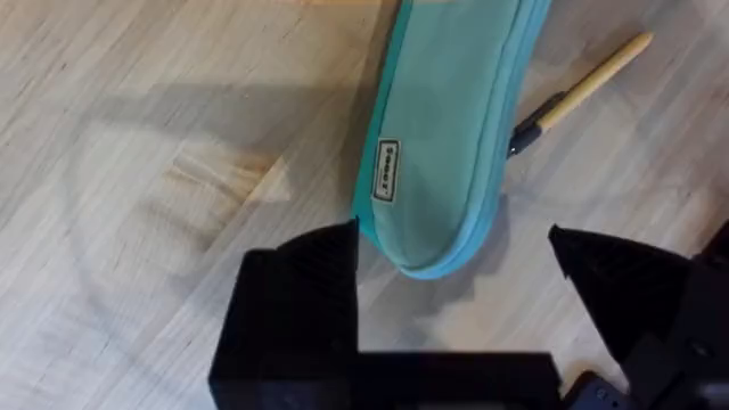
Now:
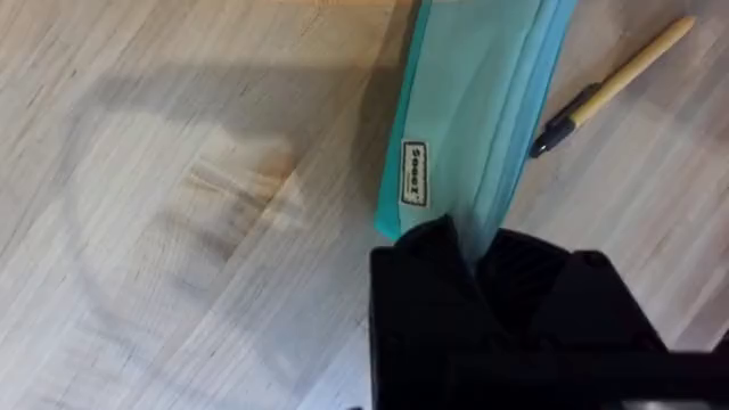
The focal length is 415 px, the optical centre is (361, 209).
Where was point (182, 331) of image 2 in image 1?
[160, 320]
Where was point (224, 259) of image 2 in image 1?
[204, 249]
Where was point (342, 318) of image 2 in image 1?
hidden
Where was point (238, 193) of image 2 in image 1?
[218, 185]
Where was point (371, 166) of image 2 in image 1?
[348, 164]
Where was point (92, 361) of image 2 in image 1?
[69, 347]
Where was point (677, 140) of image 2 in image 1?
[639, 148]
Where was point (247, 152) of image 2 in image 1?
[228, 146]
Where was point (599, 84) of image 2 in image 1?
[566, 93]
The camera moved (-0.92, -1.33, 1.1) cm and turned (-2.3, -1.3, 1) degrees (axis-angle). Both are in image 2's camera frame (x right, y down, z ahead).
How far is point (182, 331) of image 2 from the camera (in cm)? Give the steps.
Same point in image 1: (160, 320)
Lens distortion: small
Without the rotation = (160, 320) rotated by (2.3, 1.3, -1) degrees = (175, 305)
Shift in y = 305 - 331 = -26 px
Pixels from centre = 305 - 209 = 96 px
Depth = (focal length · move down - pixels from centre · move ahead) / shift = (415 · (-1.33) - 96 · 1.1) / (-26) = (-551.95 - 105.6) / (-26) = -657.55 / (-26) = 25.3 cm
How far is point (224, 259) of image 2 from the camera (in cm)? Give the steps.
Same point in image 1: (204, 249)
Lens distortion: small
Without the rotation = (204, 249) rotated by (2.3, 1.3, -1) degrees = (216, 235)
Shift in y = 235 - 259 = -24 px
Pixels from centre = 235 - 209 = 26 px
Depth = (focal length · move down - pixels from centre · move ahead) / shift = (415 · (-1.33) - 26 · 1.1) / (-24) = (-551.95 - 28.6) / (-24) = -580.55 / (-24) = 24.2 cm
